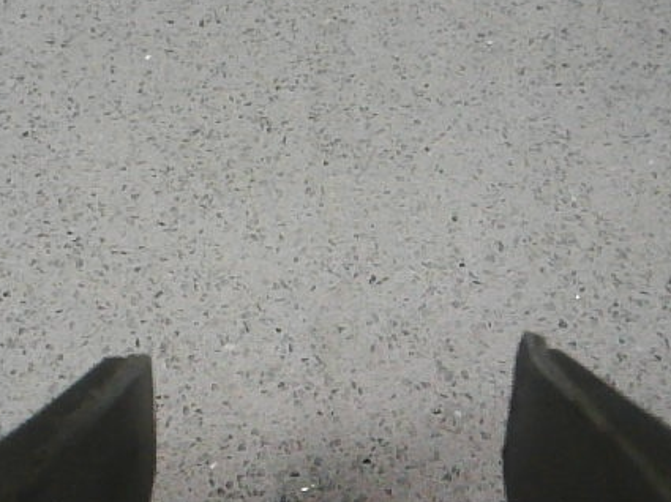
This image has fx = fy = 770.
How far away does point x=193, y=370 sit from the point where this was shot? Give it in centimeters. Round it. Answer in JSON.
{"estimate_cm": 27}

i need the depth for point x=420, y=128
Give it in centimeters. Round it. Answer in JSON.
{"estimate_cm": 31}

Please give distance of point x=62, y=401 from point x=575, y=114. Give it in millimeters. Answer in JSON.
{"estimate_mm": 267}

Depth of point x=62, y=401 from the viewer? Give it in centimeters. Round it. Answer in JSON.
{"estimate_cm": 10}

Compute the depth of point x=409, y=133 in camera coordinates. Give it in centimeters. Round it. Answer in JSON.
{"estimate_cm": 31}

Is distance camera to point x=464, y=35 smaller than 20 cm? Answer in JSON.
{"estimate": false}

